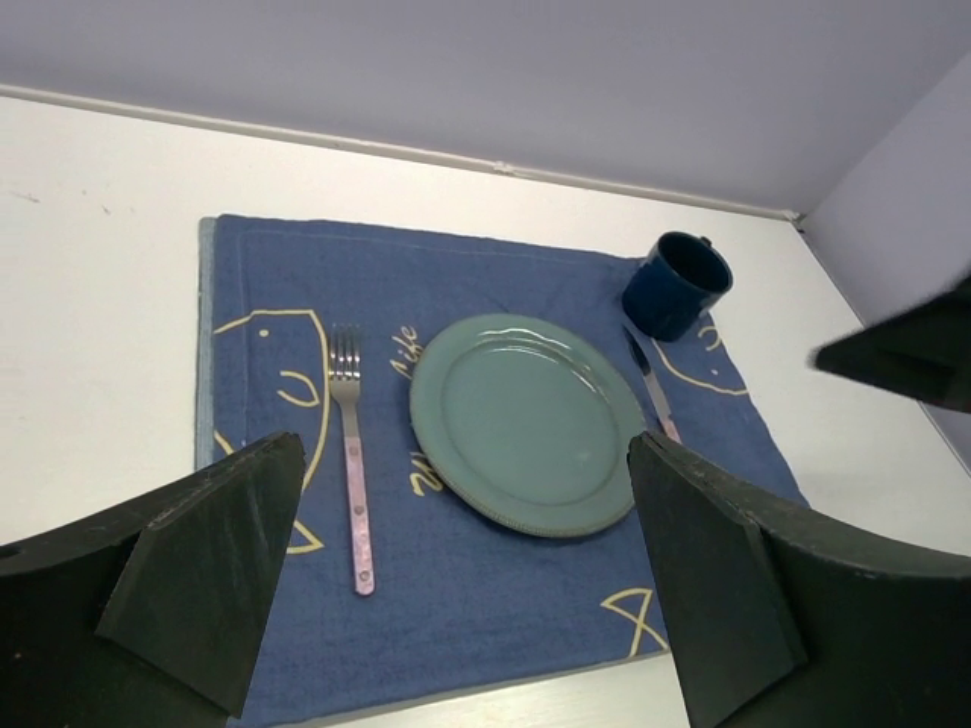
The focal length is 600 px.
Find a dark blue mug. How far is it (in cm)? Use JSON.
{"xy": [683, 279], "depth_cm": 58.6}
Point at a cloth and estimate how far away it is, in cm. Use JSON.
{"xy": [480, 602], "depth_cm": 41.2}
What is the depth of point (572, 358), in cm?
56.7
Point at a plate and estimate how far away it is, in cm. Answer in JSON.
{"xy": [524, 417], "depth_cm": 51.4}
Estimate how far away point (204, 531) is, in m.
0.099
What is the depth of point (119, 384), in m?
0.417
